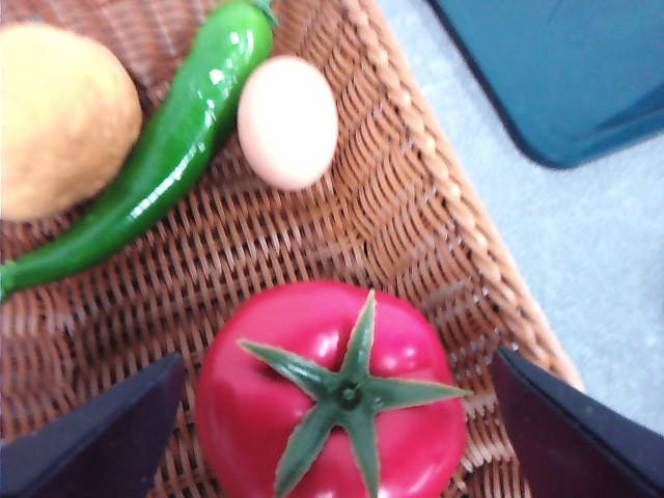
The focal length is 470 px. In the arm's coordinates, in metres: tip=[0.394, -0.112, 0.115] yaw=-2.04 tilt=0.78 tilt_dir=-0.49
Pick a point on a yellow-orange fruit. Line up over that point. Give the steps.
Yellow-orange fruit: pixel (61, 119)
Spot straight below the gripper: (343, 366)
Error right in the image ≈ -0.098 m
Error up in the image ≈ 0.086 m
Image right, in the arm's axes = (cos(yaw), sin(yaw)) = (cos(-2.04), sin(-2.04)) = (-0.452, -0.892)
Image up, in the arm's axes = (-sin(yaw), cos(yaw)) = (0.892, -0.452)
Move = error right × image right + error up × image up = -0.098 × (-0.452, -0.892) + 0.086 × (0.892, -0.452) = (0.121, 0.049) m
Target = tip + move = (0.394, -0.112) + (0.121, 0.049) = (0.515, -0.063) m
Distance to move = √(0.121² + 0.049²) = 0.131 m
Lined up to begin with (within 0.02 m)? 0.131 ≥ 0.02, so no
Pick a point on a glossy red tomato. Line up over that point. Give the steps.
Glossy red tomato: pixel (332, 398)
Spot straight below the gripper: (343, 366)
Error right in the image ≈ -0.003 m
Error up in the image ≈ -0.008 m
Image right, in the arm's axes = (cos(yaw), sin(yaw)) = (cos(-2.04), sin(-2.04)) = (-0.452, -0.892)
Image up, in the arm's axes = (-sin(yaw), cos(yaw)) = (0.892, -0.452)
Move = error right × image right + error up × image up = -0.003 × (-0.452, -0.892) + (-0.008) × (0.892, -0.452) = (-0.006, 0.006) m
Target = tip + move = (0.394, -0.112) + (-0.006, 0.006) = (0.388, -0.106) m
Distance to move = √((-0.006)² + 0.006²) = 0.008 m
Lined up to begin with (within 0.02 m)? 0.008 < 0.02, so yes
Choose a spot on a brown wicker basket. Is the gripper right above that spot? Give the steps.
Brown wicker basket: pixel (416, 208)
Spot straight below the gripper: (343, 366)
Error right in the image ≈ 0.030 m
Error up in the image ≈ 0.068 m
Image right, in the arm's axes = (cos(yaw), sin(yaw)) = (cos(-2.04), sin(-2.04)) = (-0.452, -0.892)
Image up, in the arm's axes = (-sin(yaw), cos(yaw)) = (0.892, -0.452)
Move = error right × image right + error up × image up = 0.030 × (-0.452, -0.892) + 0.068 × (0.892, -0.452) = (0.047, -0.057) m
Target = tip + move = (0.394, -0.112) + (0.047, -0.057) = (0.441, -0.169) m
Distance to move = √(0.047² + (-0.057)²) = 0.074 m
Lined up (within 0.02 m)? 0.074 ≥ 0.02, so no
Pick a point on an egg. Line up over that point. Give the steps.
Egg: pixel (287, 121)
Spot straight below the gripper: (343, 366)
Error right in the image ≈ -0.021 m
Error up in the image ≈ 0.106 m
Image right, in the arm's axes = (cos(yaw), sin(yaw)) = (cos(-2.04), sin(-2.04)) = (-0.452, -0.892)
Image up, in the arm's axes = (-sin(yaw), cos(yaw)) = (0.892, -0.452)
Move = error right × image right + error up × image up = -0.021 × (-0.452, -0.892) + 0.106 × (0.892, -0.452) = (0.104, -0.029) m
Target = tip + move = (0.394, -0.112) + (0.104, -0.029) = (0.498, -0.141) m
Distance to move = √(0.104² + (-0.029)²) = 0.108 m
Lined up to begin with (within 0.02 m)? 0.108 ≥ 0.02, so no
